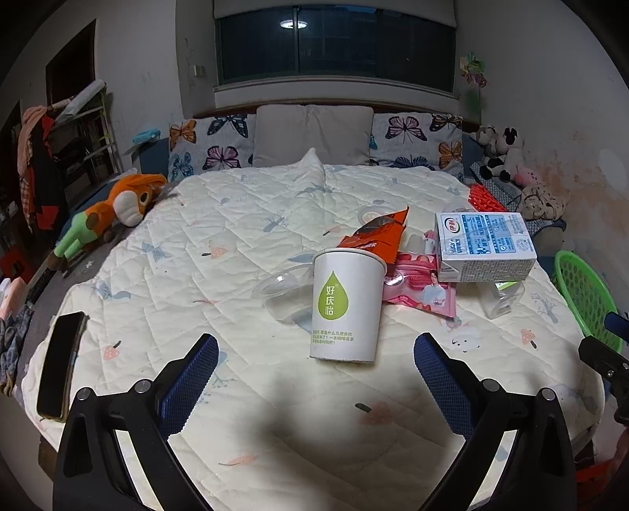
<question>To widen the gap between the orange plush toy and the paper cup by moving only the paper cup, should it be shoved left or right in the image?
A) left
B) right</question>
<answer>B</answer>
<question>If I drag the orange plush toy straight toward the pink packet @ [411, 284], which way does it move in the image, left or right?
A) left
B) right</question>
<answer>B</answer>
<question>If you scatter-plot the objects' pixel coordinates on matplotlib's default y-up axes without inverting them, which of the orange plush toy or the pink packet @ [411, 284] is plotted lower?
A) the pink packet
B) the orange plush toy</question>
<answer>B</answer>
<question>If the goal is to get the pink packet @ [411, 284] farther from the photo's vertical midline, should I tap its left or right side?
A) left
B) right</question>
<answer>A</answer>
